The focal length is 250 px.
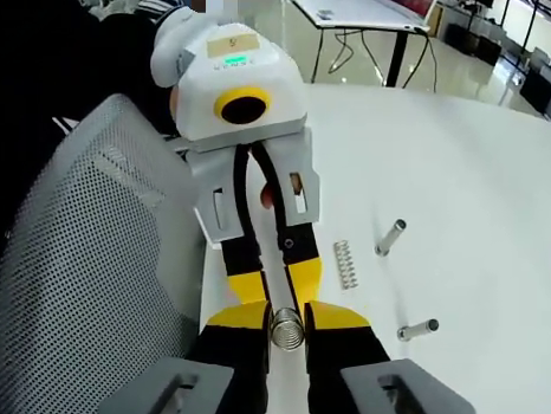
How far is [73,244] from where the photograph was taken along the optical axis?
0.483 feet

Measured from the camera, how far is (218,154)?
0.495ft

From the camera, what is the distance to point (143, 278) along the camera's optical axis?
0.204 metres

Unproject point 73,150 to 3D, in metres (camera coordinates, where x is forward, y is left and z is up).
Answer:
(0.150, 0.164, 0.043)

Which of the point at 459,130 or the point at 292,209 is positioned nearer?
the point at 292,209

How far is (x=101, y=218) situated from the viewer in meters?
0.174

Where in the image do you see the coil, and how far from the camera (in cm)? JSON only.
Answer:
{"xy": [286, 328], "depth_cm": 10.8}

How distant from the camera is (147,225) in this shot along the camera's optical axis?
0.732 feet

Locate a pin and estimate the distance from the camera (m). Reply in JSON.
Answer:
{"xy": [390, 234], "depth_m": 0.222}

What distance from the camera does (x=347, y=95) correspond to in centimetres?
44.3

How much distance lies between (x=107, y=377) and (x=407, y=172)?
1.381 feet

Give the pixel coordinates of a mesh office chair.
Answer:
[94, 270]

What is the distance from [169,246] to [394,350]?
9.88 inches

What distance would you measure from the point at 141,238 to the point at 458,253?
353mm

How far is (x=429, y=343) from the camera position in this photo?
0.624ft

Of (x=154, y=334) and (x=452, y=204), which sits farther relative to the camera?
(x=452, y=204)

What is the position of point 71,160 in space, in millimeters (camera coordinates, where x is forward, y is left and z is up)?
(149, 164, 35)

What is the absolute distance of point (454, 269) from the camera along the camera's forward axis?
0.765 ft

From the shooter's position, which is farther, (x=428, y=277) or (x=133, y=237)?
(x=428, y=277)

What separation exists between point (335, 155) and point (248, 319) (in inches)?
11.57
